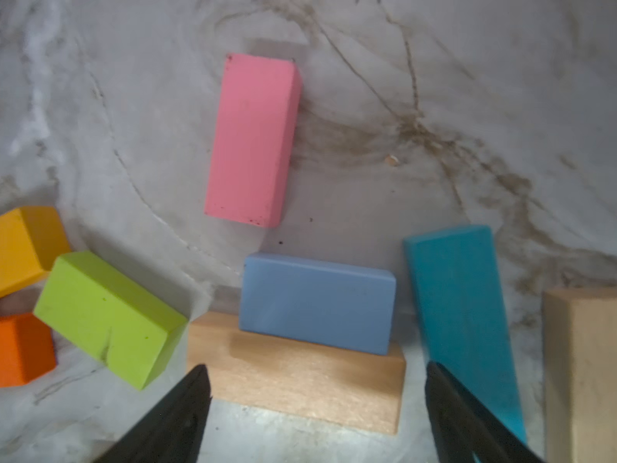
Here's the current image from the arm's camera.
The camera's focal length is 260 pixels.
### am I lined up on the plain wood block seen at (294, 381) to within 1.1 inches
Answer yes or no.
yes

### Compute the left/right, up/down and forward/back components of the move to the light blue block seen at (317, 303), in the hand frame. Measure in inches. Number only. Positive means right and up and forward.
-0.1, +0.7, +0.6

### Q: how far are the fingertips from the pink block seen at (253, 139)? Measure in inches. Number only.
3.4

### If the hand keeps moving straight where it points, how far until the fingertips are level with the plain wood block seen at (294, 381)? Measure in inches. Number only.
0.2

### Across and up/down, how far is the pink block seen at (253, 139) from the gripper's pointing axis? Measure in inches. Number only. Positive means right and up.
-1.0, +2.8

